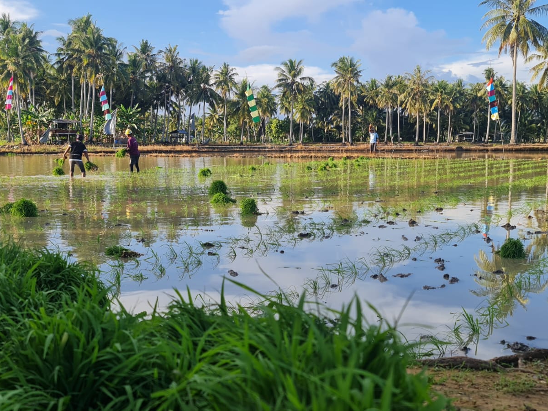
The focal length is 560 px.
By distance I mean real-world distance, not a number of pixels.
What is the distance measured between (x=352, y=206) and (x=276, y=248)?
4550 mm

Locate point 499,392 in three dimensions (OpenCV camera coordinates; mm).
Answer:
(1344, 1120, 3434)

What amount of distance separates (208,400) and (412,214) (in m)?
8.87

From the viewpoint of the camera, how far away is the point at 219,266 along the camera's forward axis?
6489 millimetres

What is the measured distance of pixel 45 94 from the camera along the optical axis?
69.6 m

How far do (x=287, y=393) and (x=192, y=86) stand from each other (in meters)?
70.6

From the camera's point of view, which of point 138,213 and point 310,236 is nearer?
point 310,236

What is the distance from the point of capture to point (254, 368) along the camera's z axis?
2177mm

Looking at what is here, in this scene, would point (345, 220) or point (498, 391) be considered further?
point (345, 220)

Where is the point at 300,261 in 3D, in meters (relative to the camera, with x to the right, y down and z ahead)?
(0.32, 0.68, 6.77)

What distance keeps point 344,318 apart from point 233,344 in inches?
18.8

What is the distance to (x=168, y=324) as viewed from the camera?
302cm

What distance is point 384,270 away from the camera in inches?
252

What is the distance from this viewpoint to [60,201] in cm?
1224

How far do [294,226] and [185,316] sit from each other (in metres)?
6.21

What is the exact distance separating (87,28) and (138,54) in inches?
408

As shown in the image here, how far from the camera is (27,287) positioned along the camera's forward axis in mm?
3943

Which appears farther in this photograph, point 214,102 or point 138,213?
point 214,102

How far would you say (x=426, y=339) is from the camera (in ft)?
14.4

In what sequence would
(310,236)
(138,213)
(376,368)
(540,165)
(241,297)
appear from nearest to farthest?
(376,368), (241,297), (310,236), (138,213), (540,165)

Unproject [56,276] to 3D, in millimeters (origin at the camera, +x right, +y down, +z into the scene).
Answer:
(-1739, 572, 4425)

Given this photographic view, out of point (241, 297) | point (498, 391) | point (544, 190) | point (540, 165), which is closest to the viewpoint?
point (498, 391)

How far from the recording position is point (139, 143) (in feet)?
190
